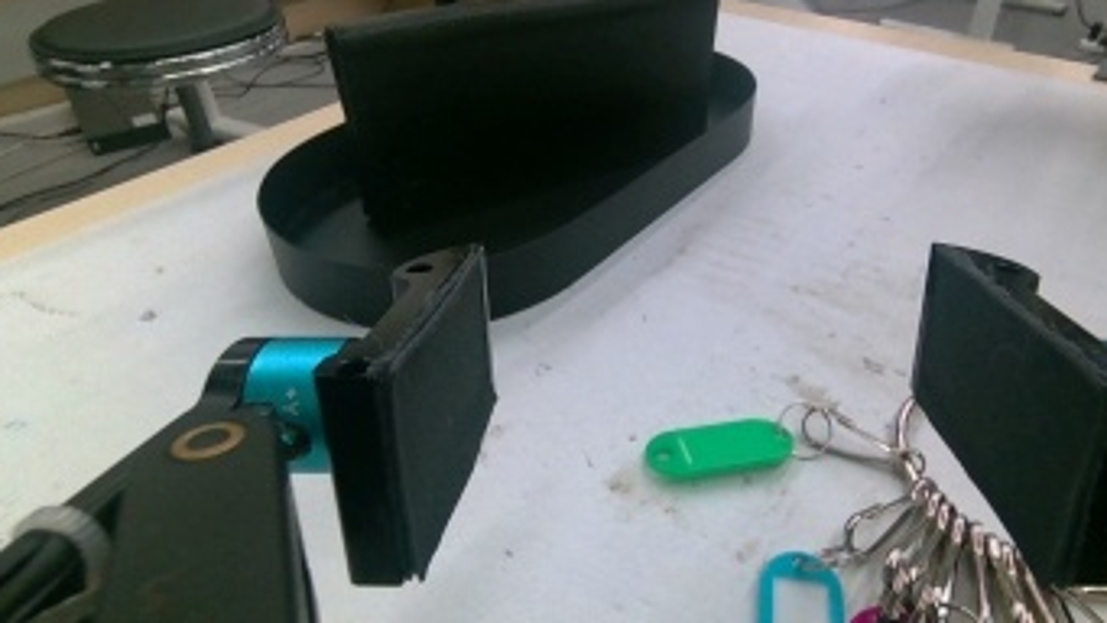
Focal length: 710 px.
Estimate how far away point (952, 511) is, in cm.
20.5
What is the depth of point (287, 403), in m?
0.080
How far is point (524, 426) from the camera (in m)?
0.236
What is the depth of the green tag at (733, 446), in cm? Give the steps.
True size: about 4.8 cm
Edges: (647, 459), (795, 438)
Apparent size = sqrt((795 - 647)^2 + (459 - 438)^2) = 149 px
Distance = focal length * true size / apparent size = 710 * 4.8 / 149 = 22.9 cm
